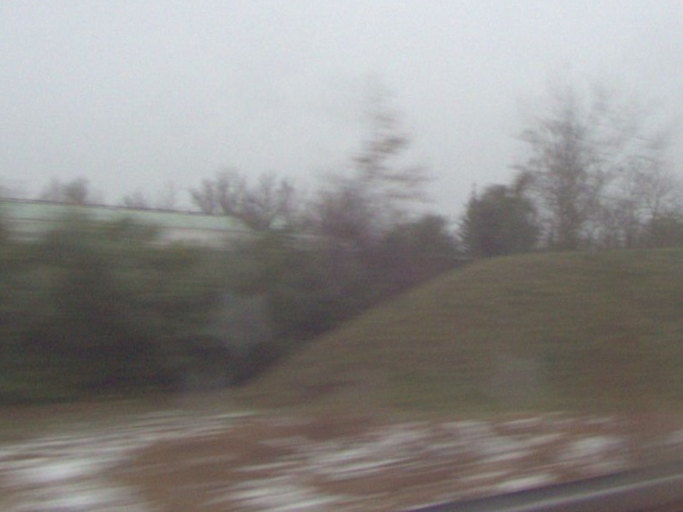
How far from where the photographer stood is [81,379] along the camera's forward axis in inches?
884

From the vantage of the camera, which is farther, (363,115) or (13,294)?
(363,115)

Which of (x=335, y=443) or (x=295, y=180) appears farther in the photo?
(x=295, y=180)

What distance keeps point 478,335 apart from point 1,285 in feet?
37.9

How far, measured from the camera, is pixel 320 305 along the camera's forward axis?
2860 cm

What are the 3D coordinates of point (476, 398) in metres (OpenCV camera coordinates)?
(3.10, 3.13, 20.36)

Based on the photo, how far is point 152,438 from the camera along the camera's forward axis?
15.5 metres

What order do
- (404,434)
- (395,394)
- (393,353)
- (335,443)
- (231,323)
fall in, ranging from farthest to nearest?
(231,323) > (393,353) > (395,394) > (404,434) > (335,443)

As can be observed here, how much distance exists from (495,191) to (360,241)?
13.9 metres

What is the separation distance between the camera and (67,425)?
1886cm

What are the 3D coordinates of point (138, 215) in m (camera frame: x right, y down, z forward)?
(-6.51, -1.24, 29.79)

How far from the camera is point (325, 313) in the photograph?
2867cm

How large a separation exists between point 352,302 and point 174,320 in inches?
253

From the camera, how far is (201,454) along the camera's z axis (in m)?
13.9

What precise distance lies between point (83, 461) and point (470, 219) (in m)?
26.8

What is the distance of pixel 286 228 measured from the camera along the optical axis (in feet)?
97.5

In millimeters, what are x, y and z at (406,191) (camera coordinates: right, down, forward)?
(2233, -2098, 30769)

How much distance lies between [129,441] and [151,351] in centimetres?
693

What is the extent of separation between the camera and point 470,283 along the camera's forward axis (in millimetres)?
24855

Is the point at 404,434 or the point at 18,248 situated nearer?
the point at 404,434

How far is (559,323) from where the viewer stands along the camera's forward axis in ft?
75.6

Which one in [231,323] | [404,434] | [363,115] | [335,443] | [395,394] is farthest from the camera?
[363,115]

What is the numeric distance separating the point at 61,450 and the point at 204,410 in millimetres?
5239
